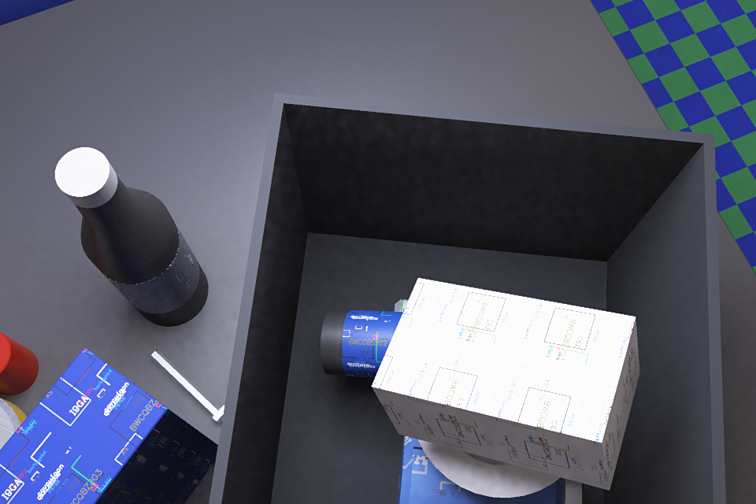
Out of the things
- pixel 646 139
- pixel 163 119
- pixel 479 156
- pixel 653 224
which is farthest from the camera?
pixel 163 119

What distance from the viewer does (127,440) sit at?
466mm

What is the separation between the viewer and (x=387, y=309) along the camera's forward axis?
69.3cm

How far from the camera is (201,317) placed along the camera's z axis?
692 mm

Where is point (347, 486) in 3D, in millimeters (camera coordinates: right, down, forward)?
(-23, 176, 647)

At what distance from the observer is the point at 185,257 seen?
612 mm

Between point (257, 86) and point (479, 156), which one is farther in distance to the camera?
point (257, 86)

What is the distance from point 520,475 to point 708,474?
4.66 inches

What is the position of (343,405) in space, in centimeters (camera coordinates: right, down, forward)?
(-2.6, 11.9, 66.7)

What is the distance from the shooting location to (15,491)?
1.499 feet

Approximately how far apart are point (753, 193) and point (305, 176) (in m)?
1.158

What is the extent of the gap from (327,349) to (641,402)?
0.704 feet

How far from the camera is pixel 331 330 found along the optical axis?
1.961 ft

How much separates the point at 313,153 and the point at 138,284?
14.8 centimetres

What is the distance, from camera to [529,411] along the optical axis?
0.437 meters

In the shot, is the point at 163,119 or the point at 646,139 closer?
the point at 646,139

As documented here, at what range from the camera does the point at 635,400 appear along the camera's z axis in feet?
1.936
